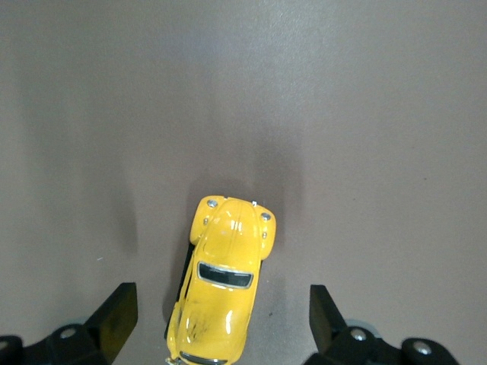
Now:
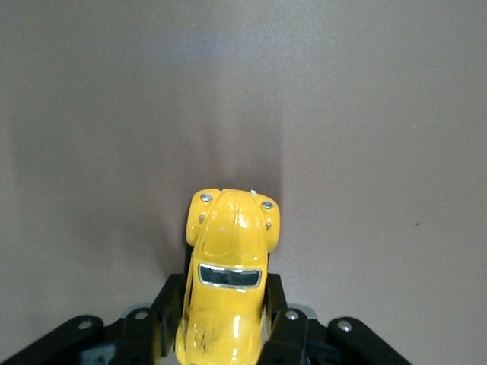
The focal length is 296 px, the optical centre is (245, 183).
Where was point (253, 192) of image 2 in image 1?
moved
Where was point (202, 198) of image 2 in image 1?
moved
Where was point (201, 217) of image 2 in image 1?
moved
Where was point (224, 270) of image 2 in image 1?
moved
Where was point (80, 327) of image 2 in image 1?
on the gripper
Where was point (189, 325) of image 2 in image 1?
moved
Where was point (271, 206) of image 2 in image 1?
moved
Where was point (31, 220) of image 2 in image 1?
out of view
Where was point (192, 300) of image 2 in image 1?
moved
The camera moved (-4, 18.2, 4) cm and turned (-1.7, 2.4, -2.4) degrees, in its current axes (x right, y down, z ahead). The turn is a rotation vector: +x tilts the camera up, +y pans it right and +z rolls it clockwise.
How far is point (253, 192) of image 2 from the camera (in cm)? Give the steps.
In image 1: it moved, so can't triangulate
Estimated depth: about 15.1 cm
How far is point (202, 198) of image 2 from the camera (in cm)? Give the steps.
In image 1: it moved, so can't triangulate
Estimated depth: about 14.6 cm
